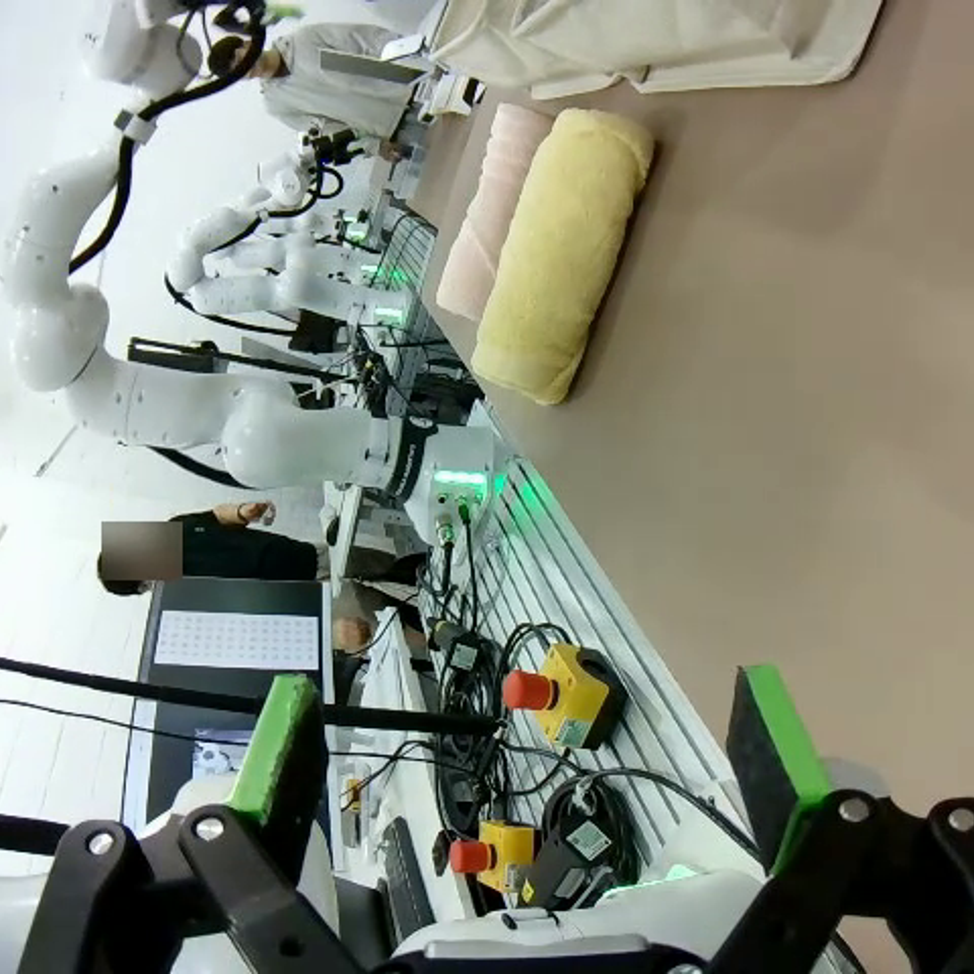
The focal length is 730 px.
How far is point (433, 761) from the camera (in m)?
1.009
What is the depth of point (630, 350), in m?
0.479
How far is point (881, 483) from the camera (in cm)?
27.0
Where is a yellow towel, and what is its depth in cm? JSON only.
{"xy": [567, 252], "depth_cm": 48.8}
